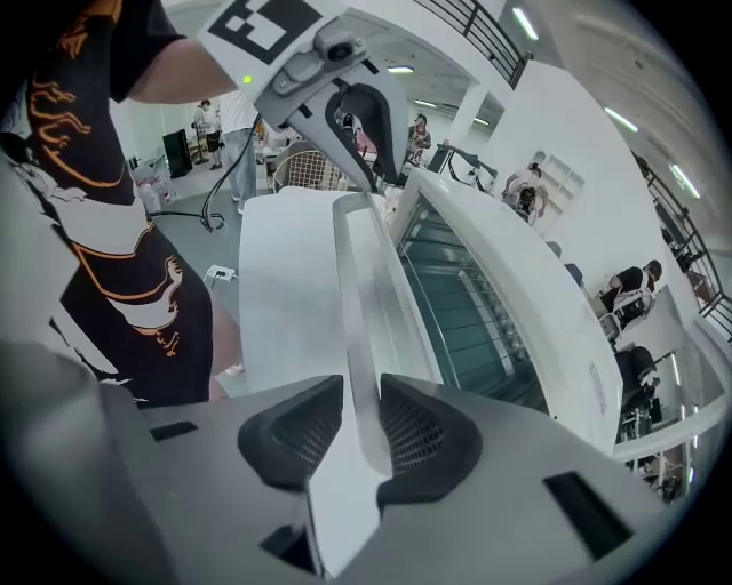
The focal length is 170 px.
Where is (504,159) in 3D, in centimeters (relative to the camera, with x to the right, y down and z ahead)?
(226.2, -210.6, 190.8)

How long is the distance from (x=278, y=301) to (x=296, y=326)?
71mm

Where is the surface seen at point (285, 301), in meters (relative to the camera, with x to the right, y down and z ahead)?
(-0.164, 0.023, 0.343)

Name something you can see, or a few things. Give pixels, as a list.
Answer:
- long silver door handle (355,299)

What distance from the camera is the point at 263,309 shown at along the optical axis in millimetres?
322

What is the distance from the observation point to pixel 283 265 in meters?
0.392

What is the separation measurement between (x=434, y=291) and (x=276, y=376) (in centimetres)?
34.8

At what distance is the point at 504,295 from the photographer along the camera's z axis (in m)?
0.118

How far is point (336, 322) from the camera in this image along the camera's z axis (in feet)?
1.115

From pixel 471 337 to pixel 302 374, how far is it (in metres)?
0.327

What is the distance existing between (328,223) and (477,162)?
280.9cm

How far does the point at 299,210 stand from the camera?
0.533 m

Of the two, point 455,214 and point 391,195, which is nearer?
point 455,214

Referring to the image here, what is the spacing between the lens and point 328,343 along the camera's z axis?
314 mm

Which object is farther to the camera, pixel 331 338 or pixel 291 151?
pixel 291 151

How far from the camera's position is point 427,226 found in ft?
0.988

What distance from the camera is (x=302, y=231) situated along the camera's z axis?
1.564ft

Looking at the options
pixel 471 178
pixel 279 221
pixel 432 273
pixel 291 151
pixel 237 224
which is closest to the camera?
pixel 432 273
